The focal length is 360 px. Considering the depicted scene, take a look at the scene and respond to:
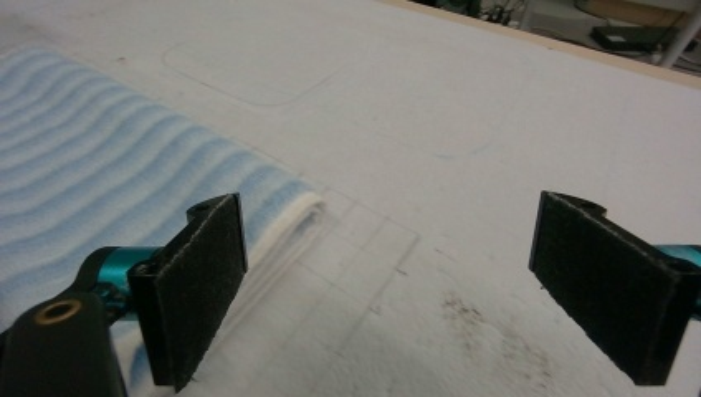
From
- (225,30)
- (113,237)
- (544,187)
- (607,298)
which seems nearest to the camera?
(607,298)

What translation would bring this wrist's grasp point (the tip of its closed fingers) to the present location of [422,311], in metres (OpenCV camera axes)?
(0.023, 0.043, 0.043)

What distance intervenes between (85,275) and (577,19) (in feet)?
8.034

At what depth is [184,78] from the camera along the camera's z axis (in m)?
0.284

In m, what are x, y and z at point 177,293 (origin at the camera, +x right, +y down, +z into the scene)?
(-0.033, 0.019, 0.069)

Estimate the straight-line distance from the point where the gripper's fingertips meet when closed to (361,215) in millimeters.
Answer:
79

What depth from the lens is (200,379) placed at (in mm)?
136

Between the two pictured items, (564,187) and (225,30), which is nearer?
(564,187)

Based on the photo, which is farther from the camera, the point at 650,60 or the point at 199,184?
the point at 650,60

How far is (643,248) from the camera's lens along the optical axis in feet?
0.220

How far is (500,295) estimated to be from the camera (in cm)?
16.1

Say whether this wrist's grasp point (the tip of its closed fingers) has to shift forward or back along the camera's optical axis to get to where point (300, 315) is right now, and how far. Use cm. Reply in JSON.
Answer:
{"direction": "forward", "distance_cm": 4.1}

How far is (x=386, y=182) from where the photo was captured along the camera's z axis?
0.209 metres

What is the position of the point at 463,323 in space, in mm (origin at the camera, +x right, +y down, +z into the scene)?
(48, 53, 152)

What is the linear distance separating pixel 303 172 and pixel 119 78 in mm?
188

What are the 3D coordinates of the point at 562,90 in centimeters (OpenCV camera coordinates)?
(16.7, -8.4, 27.9)

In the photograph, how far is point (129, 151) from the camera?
0.216 m

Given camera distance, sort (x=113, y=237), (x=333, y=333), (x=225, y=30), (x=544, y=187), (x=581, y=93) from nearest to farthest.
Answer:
(x=333, y=333) → (x=113, y=237) → (x=544, y=187) → (x=581, y=93) → (x=225, y=30)

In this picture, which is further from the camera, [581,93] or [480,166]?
[581,93]

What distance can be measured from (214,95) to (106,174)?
9.7 centimetres

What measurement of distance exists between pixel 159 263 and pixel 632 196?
240mm

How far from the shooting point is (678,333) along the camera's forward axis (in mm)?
63

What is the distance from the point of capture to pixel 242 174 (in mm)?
187

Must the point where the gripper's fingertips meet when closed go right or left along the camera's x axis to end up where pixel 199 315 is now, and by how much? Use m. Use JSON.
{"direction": "left", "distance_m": 0.041}

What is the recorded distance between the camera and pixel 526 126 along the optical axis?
24.7 centimetres

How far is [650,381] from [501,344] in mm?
84

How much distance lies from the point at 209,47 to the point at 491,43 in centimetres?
25.9
